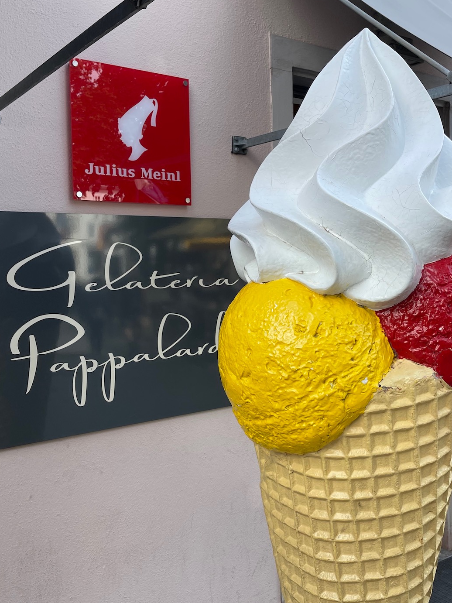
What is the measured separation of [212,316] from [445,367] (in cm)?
185

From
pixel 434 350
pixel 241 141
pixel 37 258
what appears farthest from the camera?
pixel 241 141

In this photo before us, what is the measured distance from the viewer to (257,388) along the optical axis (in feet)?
4.21

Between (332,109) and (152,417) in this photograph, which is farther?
(152,417)

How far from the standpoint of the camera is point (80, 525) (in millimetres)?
2739

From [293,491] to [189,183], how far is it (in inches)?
75.0

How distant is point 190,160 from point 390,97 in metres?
1.66

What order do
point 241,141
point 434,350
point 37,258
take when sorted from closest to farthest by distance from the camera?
point 434,350 → point 37,258 → point 241,141

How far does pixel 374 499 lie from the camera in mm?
1320

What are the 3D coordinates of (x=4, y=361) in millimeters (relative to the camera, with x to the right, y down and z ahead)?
(-899, 243, 2495)

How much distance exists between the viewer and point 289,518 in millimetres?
1415

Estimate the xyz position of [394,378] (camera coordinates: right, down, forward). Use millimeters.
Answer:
(351, 161, 1280)

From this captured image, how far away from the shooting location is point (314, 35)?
3403 millimetres

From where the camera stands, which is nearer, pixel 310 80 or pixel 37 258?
pixel 37 258

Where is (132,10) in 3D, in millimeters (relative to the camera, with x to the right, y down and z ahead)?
(-247, -768, 1605)

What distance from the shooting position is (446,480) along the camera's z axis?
142 centimetres

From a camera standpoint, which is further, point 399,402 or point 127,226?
point 127,226

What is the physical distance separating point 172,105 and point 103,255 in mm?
801

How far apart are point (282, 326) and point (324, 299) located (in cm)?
11

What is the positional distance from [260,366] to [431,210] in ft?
1.62

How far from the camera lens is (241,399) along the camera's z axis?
1328 millimetres

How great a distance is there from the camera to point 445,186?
1.49 m

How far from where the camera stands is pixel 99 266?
8.93ft
